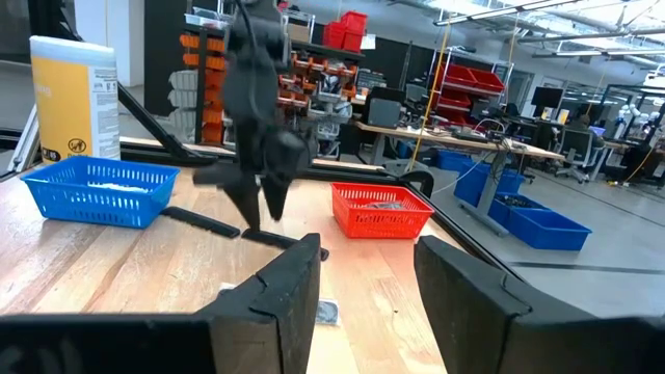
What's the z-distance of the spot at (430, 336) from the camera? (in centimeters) Looks like 34.7 centimeters.
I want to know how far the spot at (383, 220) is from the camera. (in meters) Approximately 0.528 meters.
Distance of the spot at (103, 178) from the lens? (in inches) Somewhere near 19.9 inches.
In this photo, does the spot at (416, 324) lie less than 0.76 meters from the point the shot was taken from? Yes.
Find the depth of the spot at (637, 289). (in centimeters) Around 237.7 centimeters.
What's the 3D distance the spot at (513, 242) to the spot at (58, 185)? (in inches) Straight line: 119.7 inches.
